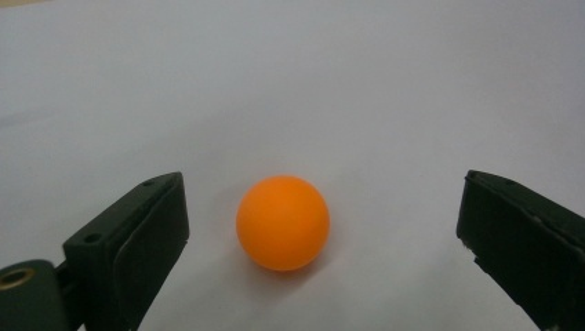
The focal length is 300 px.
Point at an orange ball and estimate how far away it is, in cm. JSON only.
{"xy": [283, 214], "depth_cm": 11.6}
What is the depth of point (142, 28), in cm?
22.2
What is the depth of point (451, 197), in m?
0.172
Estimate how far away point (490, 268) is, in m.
0.070
